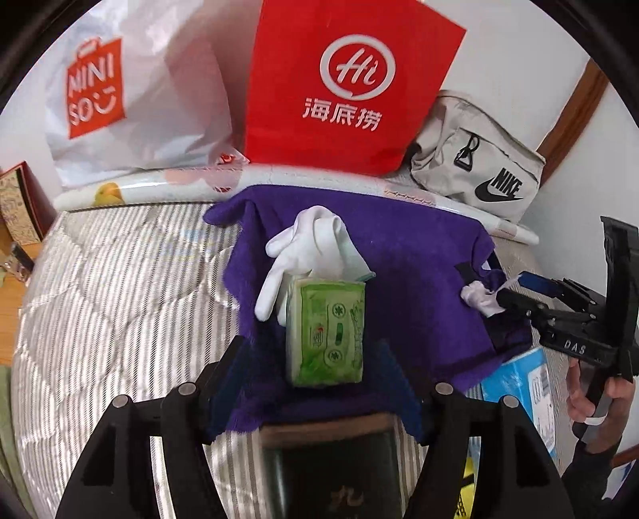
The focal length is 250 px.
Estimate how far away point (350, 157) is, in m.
0.303
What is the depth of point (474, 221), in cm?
30.4
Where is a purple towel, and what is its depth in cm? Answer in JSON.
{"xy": [419, 260], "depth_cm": 27.2}
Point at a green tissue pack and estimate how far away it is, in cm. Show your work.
Location: (328, 331)
Edge pixels: (324, 386), (326, 280)
Span in pixels = √((326 - 324)² + (386 - 280)²) = 106 px
Actual span ≈ 7.1 cm
Distance = focal length × actual span / span in pixels = 250 × 7.1 / 106 = 16.7 cm
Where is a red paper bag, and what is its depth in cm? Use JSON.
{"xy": [348, 88], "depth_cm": 21.4}
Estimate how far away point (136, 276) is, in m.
0.185
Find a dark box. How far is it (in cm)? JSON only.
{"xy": [332, 471], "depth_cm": 10.0}
